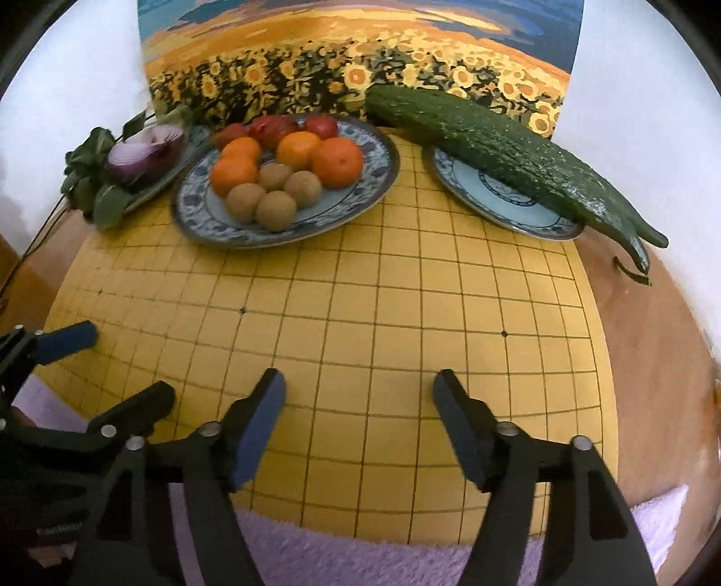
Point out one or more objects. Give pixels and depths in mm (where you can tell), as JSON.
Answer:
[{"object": "small plate", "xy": [500, 199], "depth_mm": 185}, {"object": "purple towel", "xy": [361, 559]}, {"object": "yellow grid board", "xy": [361, 316], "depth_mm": 140}, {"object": "halved red onion", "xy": [147, 151], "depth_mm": 162}, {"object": "blue patterned plate", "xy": [365, 199], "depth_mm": 163}]

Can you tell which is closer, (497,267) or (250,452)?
(250,452)

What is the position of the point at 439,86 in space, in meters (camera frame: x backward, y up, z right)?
(-0.203, 0.212, 0.077)

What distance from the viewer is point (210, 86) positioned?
210 millimetres

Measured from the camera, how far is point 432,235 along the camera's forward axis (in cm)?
16.8

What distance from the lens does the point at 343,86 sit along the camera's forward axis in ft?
0.714

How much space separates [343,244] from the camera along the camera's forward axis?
163 millimetres

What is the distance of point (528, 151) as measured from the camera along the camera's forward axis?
15.0 centimetres

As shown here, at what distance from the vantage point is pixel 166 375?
120 millimetres

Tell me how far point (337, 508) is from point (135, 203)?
0.258 m

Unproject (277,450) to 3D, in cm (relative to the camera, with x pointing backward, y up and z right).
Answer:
(-10.7, -6.6, -3.7)

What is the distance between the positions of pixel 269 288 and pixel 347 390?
0.229ft

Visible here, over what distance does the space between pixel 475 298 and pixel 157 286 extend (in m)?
0.200

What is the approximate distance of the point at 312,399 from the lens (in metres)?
0.119

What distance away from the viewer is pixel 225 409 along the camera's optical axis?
11.4 cm

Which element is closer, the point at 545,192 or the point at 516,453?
the point at 516,453

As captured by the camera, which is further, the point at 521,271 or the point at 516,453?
the point at 521,271

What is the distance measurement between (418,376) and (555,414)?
82mm
